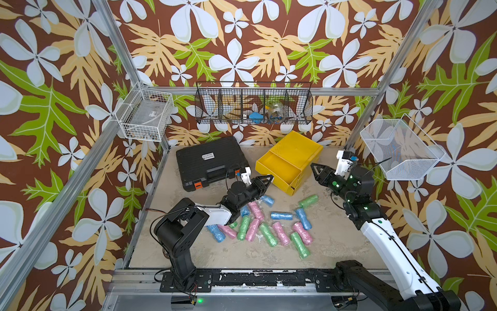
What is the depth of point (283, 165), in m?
0.933
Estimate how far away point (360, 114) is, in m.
1.088
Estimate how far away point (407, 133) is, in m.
0.807
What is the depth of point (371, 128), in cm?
105.4
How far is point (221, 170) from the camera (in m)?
1.043
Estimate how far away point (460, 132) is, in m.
0.598
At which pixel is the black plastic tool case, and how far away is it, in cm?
(201, 165), 105.7 cm
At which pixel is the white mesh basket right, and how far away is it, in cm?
(402, 150), 83.0 cm
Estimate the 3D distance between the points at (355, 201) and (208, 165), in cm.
73.1
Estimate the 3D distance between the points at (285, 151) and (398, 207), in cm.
56.4
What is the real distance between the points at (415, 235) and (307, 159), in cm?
51.6
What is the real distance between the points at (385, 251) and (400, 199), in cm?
50.4
